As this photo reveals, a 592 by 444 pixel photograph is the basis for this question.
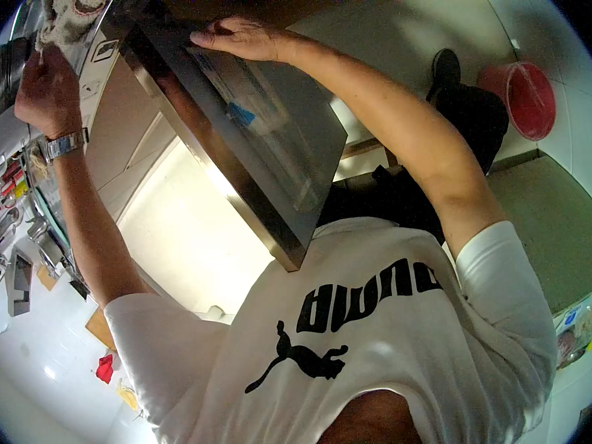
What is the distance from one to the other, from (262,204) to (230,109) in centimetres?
13.8

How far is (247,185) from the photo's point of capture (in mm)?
268

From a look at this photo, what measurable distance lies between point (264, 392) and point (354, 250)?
229 millimetres

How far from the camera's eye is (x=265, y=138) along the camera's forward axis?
30.0 cm

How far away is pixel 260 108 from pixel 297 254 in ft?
0.715

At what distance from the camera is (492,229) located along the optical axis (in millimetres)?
142

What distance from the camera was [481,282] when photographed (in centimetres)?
14.1

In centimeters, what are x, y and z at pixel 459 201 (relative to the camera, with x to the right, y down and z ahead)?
(15.9, -2.1, 17.8)

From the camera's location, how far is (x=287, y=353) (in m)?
0.209

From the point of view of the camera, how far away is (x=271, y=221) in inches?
11.13

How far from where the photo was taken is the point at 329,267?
12.18 inches

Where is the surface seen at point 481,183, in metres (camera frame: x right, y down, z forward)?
(0.184, -0.040, 0.167)

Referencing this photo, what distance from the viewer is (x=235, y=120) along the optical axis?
0.271 metres

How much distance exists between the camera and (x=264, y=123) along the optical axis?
302 mm

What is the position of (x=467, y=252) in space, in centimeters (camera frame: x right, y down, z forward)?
(15.4, 2.5, 15.9)
